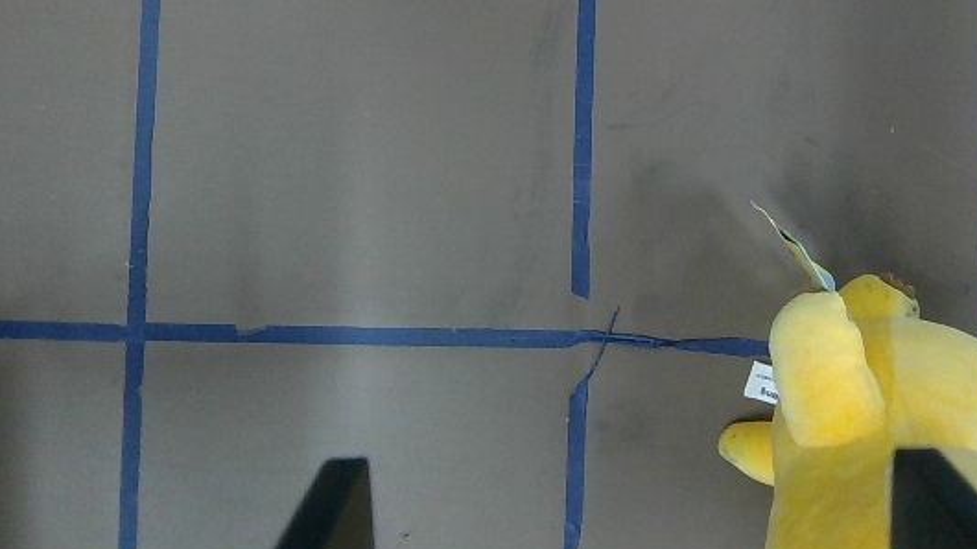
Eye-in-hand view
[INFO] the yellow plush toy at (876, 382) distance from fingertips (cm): 23.7
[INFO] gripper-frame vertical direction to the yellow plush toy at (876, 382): down
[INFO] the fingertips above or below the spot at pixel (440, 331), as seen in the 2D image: below
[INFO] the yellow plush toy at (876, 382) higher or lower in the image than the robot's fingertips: higher
